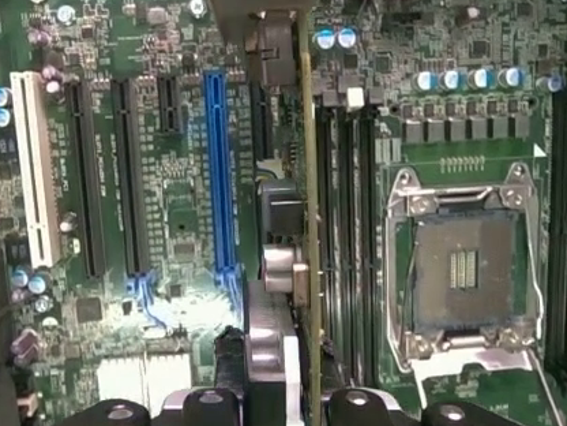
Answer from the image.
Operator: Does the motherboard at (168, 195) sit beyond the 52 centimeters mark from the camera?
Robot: no
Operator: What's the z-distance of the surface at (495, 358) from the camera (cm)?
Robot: The surface at (495, 358) lies at roughly 26.9 centimeters from the camera.
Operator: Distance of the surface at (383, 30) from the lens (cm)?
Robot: Seen from the camera, the surface at (383, 30) lies at a depth of 24.3 centimeters.
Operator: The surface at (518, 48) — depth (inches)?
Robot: The z-distance from the camera to the surface at (518, 48) is 9.9 inches.
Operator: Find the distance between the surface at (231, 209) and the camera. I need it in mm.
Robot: The estimated depth of the surface at (231, 209) from the camera is 247 millimeters.
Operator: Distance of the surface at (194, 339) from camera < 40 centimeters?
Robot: yes
